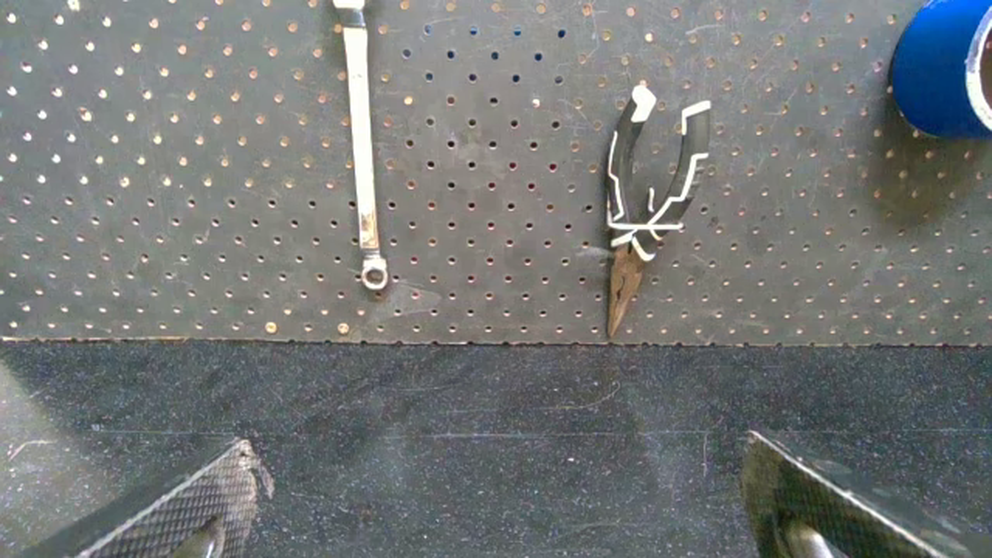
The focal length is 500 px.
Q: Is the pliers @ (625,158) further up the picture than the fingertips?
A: yes
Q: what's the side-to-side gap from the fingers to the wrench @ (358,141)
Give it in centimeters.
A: 9.4 centimeters left
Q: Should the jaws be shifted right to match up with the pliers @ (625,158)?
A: yes
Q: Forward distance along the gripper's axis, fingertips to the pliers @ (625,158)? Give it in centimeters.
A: 25.7 centimeters
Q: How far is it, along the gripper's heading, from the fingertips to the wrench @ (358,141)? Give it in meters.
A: 0.240 meters
